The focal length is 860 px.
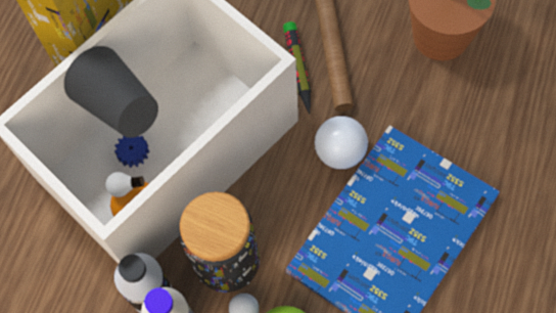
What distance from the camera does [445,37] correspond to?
1094mm

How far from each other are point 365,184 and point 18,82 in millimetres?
503

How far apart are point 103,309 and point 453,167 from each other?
475 mm

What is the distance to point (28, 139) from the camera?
40.93 inches

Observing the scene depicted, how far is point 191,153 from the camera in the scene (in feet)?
3.132

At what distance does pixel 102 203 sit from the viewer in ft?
3.657

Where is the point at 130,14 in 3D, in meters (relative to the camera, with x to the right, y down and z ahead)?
(-0.178, -0.170, 1.030)

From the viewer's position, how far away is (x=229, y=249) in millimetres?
931

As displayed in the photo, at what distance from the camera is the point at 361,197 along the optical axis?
109.3cm

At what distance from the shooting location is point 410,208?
108.6 cm

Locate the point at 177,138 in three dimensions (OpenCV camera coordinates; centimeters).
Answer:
(-13.5, -2.4, 114.6)

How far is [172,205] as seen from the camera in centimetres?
100.6

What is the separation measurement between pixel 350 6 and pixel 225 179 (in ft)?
1.045

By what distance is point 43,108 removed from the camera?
3.348ft

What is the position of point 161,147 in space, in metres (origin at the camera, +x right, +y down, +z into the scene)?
(-0.155, -0.012, 1.141)
